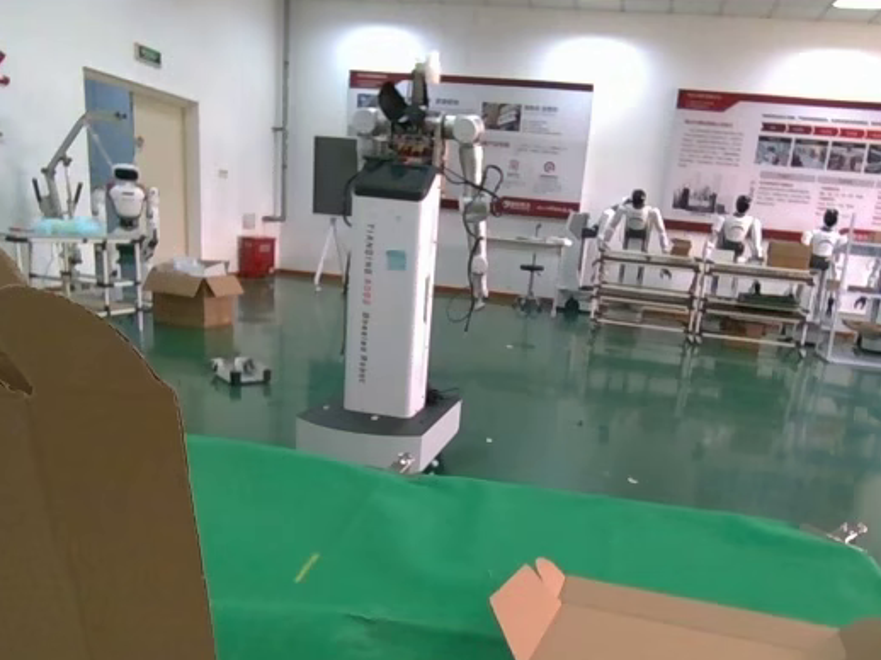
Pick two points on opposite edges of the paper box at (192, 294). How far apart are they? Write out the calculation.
Real size ≈ 35.4 cm
Edge pixels: (187, 325), (195, 277)
Size in the image = √((195 - 187)² + (325 - 277)²) = 49 px
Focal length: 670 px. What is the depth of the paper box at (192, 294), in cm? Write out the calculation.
Distance = focal length · real size / size in the image = 670 · 35.4 / 49 = 484.0 cm
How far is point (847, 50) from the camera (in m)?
5.78
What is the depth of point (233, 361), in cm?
373.6
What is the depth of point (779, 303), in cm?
585.1
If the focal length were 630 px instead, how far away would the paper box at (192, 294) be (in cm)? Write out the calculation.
Distance = focal length · real size / size in the image = 630 · 35.4 / 49 = 455.1 cm
